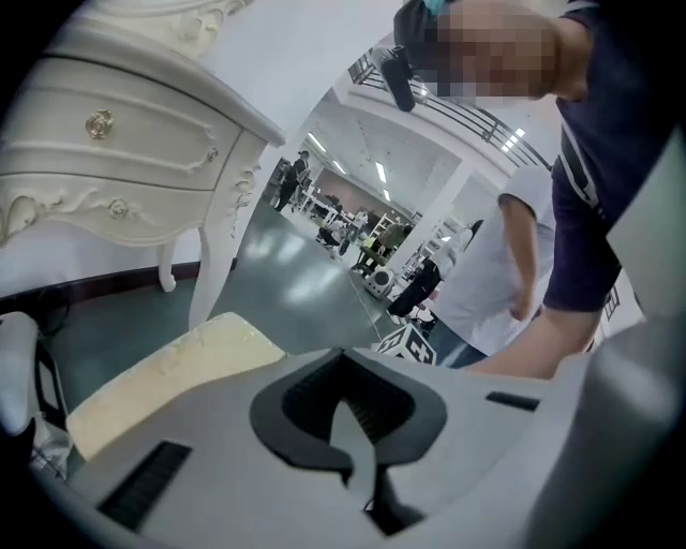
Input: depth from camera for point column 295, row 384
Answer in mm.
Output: The camera is 64 mm from point column 295, row 384.
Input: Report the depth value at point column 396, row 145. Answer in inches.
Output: Estimated at 109.5 in.
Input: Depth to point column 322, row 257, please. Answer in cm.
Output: I'd estimate 238.3 cm.
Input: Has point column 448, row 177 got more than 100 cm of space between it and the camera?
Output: yes
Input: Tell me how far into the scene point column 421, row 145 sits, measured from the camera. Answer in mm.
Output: Depth: 2184 mm.
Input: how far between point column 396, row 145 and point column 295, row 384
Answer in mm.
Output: Just about 3976 mm.
